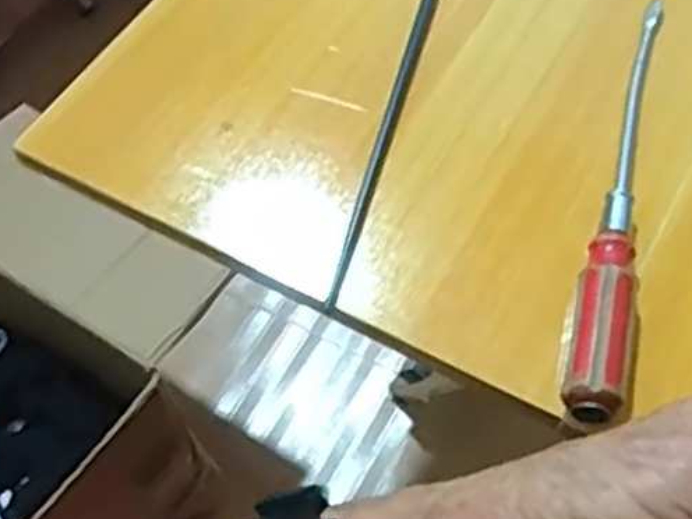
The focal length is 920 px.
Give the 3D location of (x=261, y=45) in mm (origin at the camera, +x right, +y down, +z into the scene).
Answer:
(-44, -113, 493)

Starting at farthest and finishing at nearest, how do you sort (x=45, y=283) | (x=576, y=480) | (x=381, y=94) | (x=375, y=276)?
(x=45, y=283) > (x=381, y=94) > (x=375, y=276) > (x=576, y=480)

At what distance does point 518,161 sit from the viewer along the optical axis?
446 millimetres

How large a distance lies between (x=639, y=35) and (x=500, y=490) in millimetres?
298

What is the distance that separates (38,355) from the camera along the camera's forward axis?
73.6cm

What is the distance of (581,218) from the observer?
426 millimetres

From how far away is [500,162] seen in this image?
44.6cm

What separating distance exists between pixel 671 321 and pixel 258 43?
25.6 centimetres

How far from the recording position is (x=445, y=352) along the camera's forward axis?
1.295 ft

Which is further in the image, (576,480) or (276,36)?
(276,36)

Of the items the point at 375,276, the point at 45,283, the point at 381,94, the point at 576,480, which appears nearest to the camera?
the point at 576,480

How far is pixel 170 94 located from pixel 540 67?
19.0 cm

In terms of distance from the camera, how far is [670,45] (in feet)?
1.560

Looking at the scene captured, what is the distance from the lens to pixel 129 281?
72.1 cm

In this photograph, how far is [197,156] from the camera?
45.7 centimetres

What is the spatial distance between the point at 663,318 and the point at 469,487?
0.157 metres

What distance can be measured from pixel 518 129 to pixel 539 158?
0.066 feet

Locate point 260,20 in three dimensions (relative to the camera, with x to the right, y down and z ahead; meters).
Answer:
(-0.046, -0.128, 0.502)

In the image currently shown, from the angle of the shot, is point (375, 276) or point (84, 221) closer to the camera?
point (375, 276)

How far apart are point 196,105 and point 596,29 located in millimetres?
214

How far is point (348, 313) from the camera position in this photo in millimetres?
405

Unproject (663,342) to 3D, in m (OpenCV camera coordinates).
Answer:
(0.137, 0.036, 0.388)
